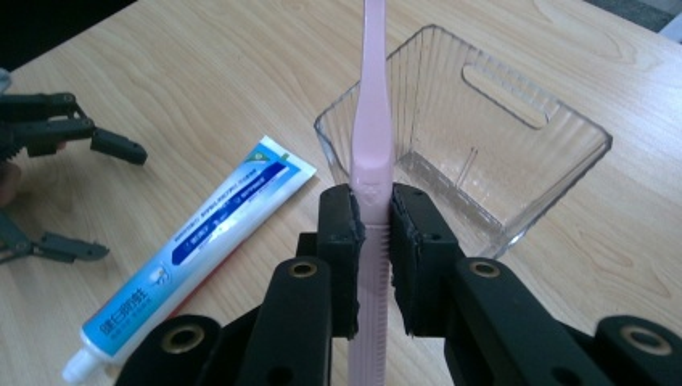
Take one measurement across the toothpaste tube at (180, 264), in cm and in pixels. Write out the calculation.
Physical size ~ 3.5 cm
Edge pixels: (163, 247), (198, 283)
Size in pixels = sqrt((198 - 163)**2 + (283 - 247)**2) = 50 px
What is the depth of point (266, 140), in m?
0.301
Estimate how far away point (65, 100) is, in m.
0.265
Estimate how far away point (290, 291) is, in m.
0.064
